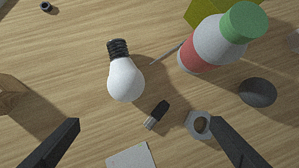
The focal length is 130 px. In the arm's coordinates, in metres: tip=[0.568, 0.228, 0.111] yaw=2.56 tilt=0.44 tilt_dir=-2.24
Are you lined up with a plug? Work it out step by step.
Plug: at (156, 114)
Where the gripper would land: (143, 109)
Offset right in the image ~ 0.016 m
Offset up in the image ~ -0.006 m
Image right, in the arm's axes = (cos(yaw), sin(yaw)) = (cos(2.56), sin(2.56)) = (-0.836, 0.549)
Image up, in the arm's axes = (-sin(yaw), cos(yaw)) = (-0.549, -0.836)
Move = offset right * image right + offset up * image up = 0.016 * (-0.836, 0.549) + (-0.006) * (-0.549, -0.836) = (-0.010, 0.014) m
New position = tip + move = (0.568, 0.228) + (-0.010, 0.014) = (0.558, 0.242) m
Distance to move = sqrt((-0.010)**2 + 0.014**2) = 0.017 m
Lined up (within 0.02 m)? 0.017 < 0.02, so yes
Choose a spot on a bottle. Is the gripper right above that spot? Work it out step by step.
Bottle: at (222, 38)
Where the gripper would land: (143, 109)
Offset right in the image ~ 0.063 m
Offset up in the image ~ 0.063 m
Image right, in the arm's axes = (cos(yaw), sin(yaw)) = (cos(2.56), sin(2.56)) = (-0.836, 0.549)
Image up, in the arm's axes = (-sin(yaw), cos(yaw)) = (-0.549, -0.836)
Move = offset right * image right + offset up * image up = 0.063 * (-0.836, 0.549) + 0.063 * (-0.549, -0.836) = (-0.087, -0.018) m
New position = tip + move = (0.568, 0.228) + (-0.087, -0.018) = (0.481, 0.210) m
Distance to move = sqrt((-0.087)**2 + (-0.018)**2) = 0.089 m
Lined up (within 0.02 m)? 0.089 >= 0.02, so no
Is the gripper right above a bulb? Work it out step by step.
Bulb: at (123, 73)
Where the gripper would land: (143, 109)
Offset right in the image ~ -0.022 m
Offset up in the image ~ 0.041 m
Image right, in the arm's axes = (cos(yaw), sin(yaw)) = (cos(2.56), sin(2.56)) = (-0.836, 0.549)
Image up, in the arm's axes = (-sin(yaw), cos(yaw)) = (-0.549, -0.836)
Move = offset right * image right + offset up * image up = -0.022 * (-0.836, 0.549) + 0.041 * (-0.549, -0.836) = (-0.004, -0.046) m
New position = tip + move = (0.568, 0.228) + (-0.004, -0.046) = (0.564, 0.182) m
Distance to move = sqrt((-0.004)**2 + (-0.046)**2) = 0.046 m
Lined up (within 0.02 m)? 0.046 >= 0.02, so no
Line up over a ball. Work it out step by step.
Ball: at (257, 92)
Where the gripper would land: (143, 109)
Offset right in the image ~ 0.135 m
Offset up in the image ~ 0.020 m
Image right, in the arm's axes = (cos(yaw), sin(yaw)) = (cos(2.56), sin(2.56)) = (-0.836, 0.549)
Image up, in the arm's axes = (-sin(yaw), cos(yaw)) = (-0.549, -0.836)
Move = offset right * image right + offset up * image up = 0.135 * (-0.836, 0.549) + 0.020 * (-0.549, -0.836) = (-0.124, 0.057) m
New position = tip + move = (0.568, 0.228) + (-0.124, 0.057) = (0.444, 0.285) m
Distance to move = sqrt((-0.124)**2 + 0.057**2) = 0.136 m
Lined up already (within 0.02 m)? 0.136 >= 0.02, so no
